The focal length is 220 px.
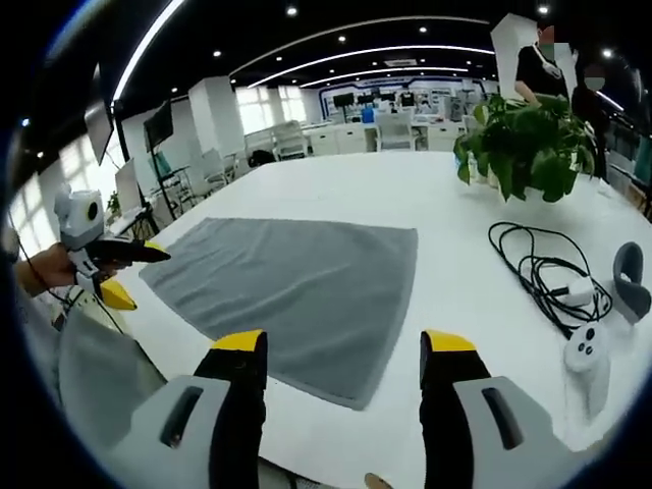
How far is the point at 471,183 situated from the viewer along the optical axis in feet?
1.864

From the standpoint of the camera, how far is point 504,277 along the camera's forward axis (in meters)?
0.263

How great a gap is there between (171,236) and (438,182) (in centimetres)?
95.0

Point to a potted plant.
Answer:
(530, 143)

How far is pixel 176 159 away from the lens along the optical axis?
3.655 metres

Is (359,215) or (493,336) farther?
(359,215)

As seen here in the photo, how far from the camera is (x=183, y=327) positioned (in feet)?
0.934

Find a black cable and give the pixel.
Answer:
[540, 270]

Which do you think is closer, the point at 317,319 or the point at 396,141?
the point at 317,319

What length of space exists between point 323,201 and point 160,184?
6.396 feet

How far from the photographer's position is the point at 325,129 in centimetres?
272.6

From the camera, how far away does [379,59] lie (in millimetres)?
4511

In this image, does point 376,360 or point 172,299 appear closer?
point 376,360

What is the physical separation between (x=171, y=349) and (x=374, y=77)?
7.450m

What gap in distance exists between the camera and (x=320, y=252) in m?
0.408

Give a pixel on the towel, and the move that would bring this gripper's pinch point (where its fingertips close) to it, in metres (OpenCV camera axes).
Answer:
(295, 280), offset (-0.078, 0.016, 0.224)

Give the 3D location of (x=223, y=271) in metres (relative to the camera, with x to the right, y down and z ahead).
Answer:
(-0.236, 0.071, 0.405)

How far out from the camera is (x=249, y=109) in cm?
484.0

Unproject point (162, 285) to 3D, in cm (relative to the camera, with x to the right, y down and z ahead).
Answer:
(-42.5, 11.7, 39.2)

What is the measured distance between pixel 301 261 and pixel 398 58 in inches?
265.54
